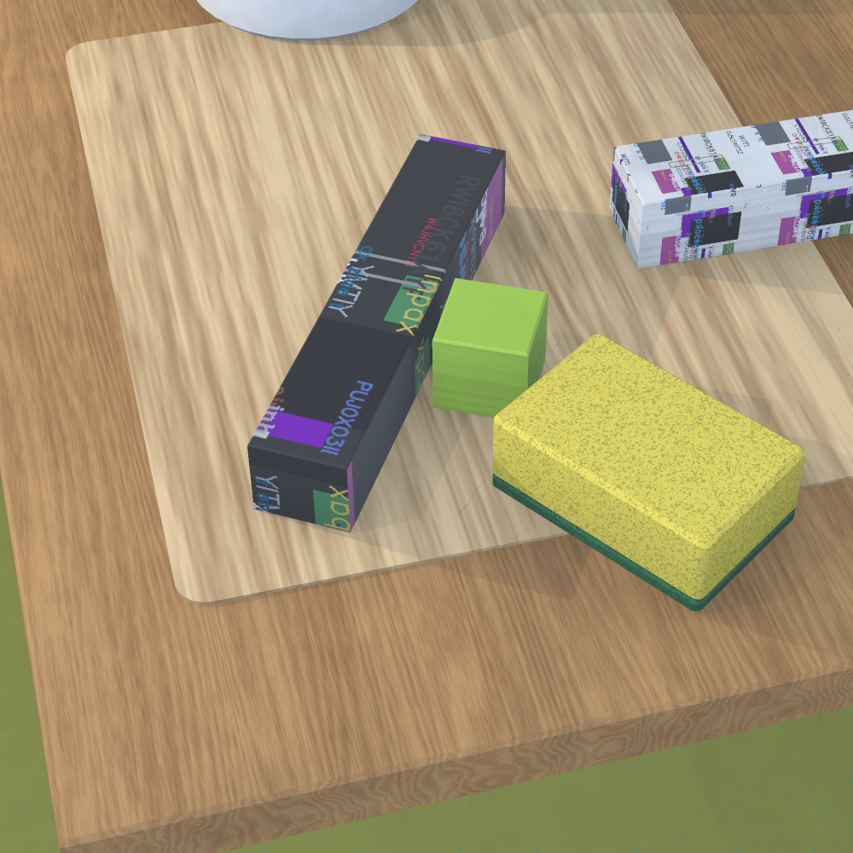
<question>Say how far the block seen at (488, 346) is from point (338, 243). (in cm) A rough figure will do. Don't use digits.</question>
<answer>Fourteen centimetres.</answer>
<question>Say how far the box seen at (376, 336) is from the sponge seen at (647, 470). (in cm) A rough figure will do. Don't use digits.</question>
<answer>Thirteen centimetres.</answer>
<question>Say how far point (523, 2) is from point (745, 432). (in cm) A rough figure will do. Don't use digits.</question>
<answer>Thirty-six centimetres.</answer>
